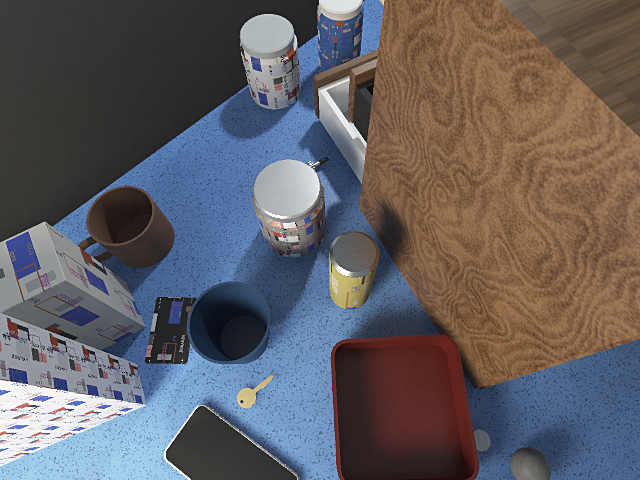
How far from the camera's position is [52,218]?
33.29 inches

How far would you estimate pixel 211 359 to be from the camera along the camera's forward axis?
0.46 metres

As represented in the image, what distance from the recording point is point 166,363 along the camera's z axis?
54.5 cm

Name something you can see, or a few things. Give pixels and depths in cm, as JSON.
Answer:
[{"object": "cup", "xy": [229, 324], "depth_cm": 56.0}, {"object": "box", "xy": [64, 289], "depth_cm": 40.5}]

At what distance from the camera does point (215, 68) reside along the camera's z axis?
0.89 metres

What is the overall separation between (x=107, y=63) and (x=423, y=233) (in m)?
0.60

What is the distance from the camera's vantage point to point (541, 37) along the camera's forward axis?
0.22m

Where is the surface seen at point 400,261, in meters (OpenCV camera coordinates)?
(0.105, 0.028, 0.567)

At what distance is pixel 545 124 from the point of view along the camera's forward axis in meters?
0.24

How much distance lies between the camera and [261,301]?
49.2cm

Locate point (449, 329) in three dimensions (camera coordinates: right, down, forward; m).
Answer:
(0.153, 0.105, 0.514)

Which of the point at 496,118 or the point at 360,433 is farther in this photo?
the point at 360,433

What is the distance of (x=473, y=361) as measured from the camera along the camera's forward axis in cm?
48.9

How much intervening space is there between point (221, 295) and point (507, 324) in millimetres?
307

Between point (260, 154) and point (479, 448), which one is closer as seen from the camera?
point (479, 448)

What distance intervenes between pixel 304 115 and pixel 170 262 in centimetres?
31.1

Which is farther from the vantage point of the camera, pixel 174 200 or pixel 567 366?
pixel 174 200

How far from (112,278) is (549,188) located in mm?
487
